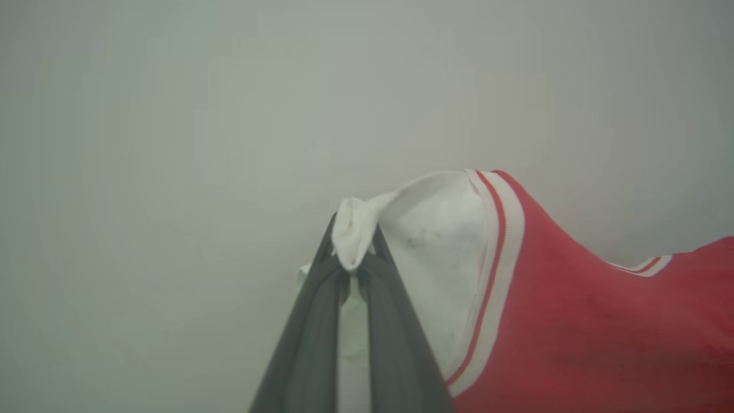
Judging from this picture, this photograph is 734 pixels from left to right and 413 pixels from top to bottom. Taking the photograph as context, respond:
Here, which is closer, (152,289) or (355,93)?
(355,93)

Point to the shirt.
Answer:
(573, 322)

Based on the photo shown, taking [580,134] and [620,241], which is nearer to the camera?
[580,134]

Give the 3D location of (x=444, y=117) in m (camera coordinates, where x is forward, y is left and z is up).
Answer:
(0.247, -0.070, 0.070)

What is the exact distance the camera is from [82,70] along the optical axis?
0.706 ft

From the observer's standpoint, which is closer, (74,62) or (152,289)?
(74,62)

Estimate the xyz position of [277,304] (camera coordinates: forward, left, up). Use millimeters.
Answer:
(291, 91, -113)

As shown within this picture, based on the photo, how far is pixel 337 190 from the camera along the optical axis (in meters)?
0.259

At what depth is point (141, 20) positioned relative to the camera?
209 mm

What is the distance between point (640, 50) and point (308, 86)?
0.302m

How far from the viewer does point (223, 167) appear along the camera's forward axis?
0.809ft

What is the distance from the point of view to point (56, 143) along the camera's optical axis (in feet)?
0.753

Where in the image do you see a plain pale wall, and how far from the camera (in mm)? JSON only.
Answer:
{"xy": [172, 115], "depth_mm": 231}

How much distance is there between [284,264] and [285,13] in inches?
8.69

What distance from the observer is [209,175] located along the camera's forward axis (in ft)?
0.812

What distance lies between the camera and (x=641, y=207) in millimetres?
287

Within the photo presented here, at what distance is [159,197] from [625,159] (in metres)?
0.449

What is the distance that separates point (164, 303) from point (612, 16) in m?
0.502

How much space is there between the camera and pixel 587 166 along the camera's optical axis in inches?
10.59
